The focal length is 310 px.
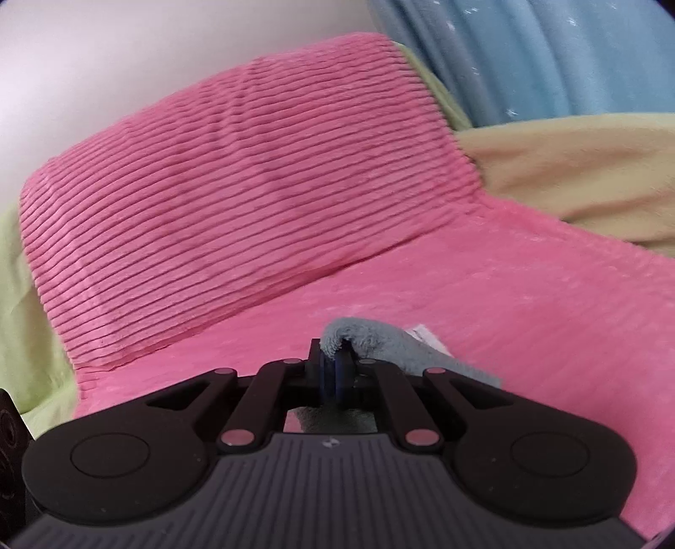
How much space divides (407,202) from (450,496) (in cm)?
48.7

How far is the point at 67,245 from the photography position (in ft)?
1.301

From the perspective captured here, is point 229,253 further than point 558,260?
Yes

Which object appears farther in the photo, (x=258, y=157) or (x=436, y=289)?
(x=258, y=157)

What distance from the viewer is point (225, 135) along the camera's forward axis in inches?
18.12

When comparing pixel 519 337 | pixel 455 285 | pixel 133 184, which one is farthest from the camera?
pixel 133 184

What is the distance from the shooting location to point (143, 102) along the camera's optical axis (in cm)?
57.1

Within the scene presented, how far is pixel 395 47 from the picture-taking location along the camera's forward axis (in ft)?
1.554

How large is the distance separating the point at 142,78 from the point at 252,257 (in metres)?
0.584

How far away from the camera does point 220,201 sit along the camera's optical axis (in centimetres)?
47.4

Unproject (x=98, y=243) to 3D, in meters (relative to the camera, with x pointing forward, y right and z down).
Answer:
(0.418, -0.403, -0.068)

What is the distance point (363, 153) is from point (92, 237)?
479mm

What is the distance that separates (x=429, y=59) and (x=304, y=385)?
66.4cm

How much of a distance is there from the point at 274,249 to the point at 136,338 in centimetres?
28.3

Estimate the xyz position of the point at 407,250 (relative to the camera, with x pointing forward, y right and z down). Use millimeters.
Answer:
(453, 98, -49)

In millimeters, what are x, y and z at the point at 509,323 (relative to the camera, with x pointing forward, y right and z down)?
(228, 135, 31)

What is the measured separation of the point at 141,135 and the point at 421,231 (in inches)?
19.48

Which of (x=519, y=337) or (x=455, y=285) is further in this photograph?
(x=455, y=285)

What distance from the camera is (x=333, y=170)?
485mm

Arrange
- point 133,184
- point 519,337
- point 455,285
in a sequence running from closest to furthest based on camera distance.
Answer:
point 519,337 → point 455,285 → point 133,184

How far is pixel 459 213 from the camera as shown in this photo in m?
0.478

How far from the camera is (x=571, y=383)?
0.152 meters

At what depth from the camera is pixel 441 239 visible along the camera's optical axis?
17.04 inches
